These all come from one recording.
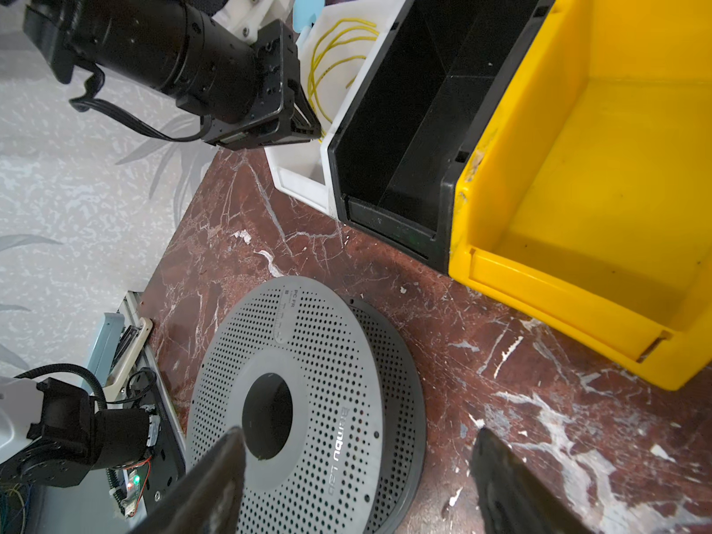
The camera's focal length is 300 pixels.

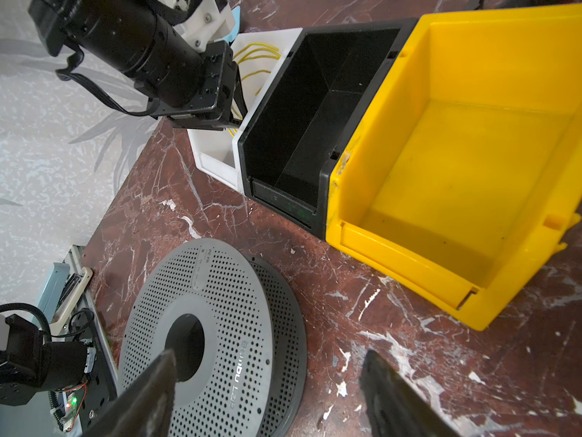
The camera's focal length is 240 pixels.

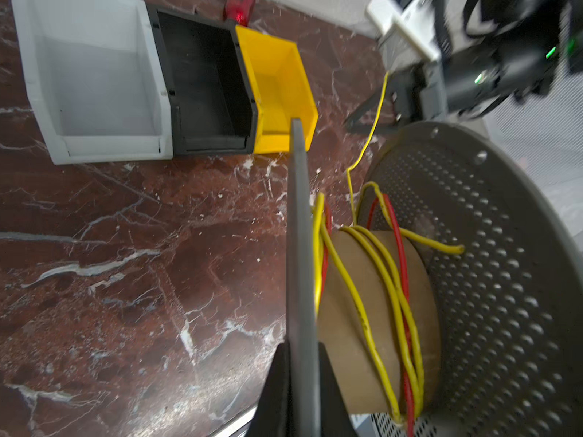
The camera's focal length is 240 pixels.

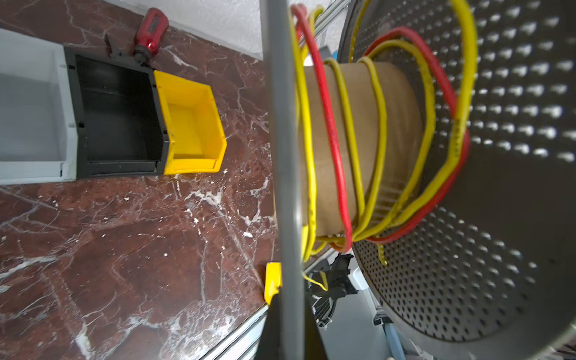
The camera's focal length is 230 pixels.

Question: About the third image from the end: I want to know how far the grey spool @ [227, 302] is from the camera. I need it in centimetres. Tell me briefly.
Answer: Roughly 21.6 centimetres from the viewpoint.

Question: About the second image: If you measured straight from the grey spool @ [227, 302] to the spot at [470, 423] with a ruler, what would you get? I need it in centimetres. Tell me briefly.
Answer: roughly 19.0 centimetres

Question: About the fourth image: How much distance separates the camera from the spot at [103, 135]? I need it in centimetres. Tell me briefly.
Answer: Roughly 40.8 centimetres.

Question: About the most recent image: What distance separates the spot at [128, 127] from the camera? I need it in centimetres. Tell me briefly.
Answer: I'd say 44.3 centimetres.

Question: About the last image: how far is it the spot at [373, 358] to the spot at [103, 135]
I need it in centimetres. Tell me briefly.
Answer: Around 94.7 centimetres, point to point.

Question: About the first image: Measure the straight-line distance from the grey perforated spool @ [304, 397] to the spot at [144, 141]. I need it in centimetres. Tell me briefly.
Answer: Approximately 56.9 centimetres.

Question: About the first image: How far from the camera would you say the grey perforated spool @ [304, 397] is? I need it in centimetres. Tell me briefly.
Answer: The grey perforated spool @ [304, 397] sits about 20.6 centimetres away.

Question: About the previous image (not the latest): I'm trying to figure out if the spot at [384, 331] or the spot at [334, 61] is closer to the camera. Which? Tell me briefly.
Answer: The spot at [384, 331].

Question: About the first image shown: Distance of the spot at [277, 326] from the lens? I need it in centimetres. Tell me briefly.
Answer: Maybe 24.0 centimetres.

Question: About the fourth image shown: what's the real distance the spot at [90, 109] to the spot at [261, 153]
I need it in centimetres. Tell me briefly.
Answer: That's roughly 39.6 centimetres.

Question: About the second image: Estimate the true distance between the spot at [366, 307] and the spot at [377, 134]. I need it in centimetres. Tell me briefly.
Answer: Close to 13.9 centimetres.

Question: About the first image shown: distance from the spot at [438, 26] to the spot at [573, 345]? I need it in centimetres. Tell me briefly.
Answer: About 24.4 centimetres, straight-line.

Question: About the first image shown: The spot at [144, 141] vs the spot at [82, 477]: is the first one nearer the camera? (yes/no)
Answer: No

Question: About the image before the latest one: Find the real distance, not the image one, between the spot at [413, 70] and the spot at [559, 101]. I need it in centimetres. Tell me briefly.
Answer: It comes to 54.6 centimetres.

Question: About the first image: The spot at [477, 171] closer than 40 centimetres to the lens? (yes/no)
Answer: Yes

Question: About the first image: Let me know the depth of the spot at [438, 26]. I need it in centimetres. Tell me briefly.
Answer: Roughly 24.5 centimetres from the viewpoint.

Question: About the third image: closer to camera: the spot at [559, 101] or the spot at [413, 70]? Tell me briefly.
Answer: That would be the spot at [413, 70].

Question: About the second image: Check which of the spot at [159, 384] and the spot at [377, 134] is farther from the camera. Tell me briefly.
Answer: It's the spot at [377, 134].

